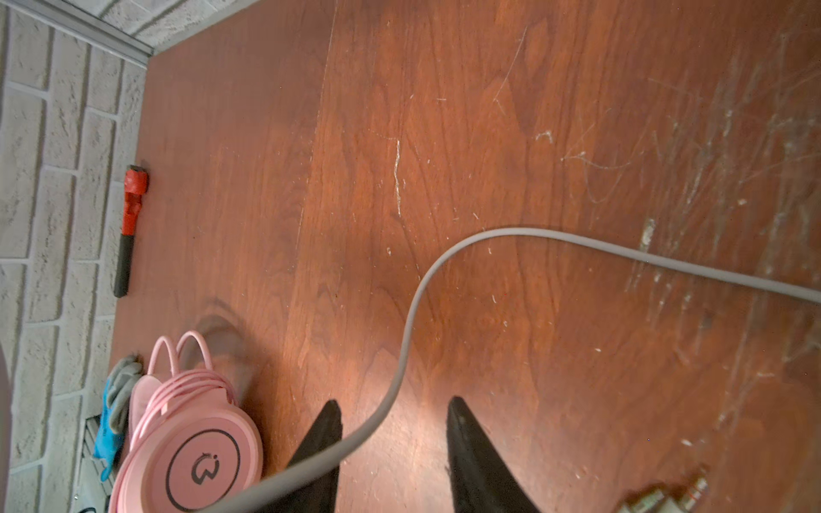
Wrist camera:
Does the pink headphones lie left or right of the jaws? left
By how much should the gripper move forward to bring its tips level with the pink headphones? 2.9 in
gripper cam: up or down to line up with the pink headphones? down
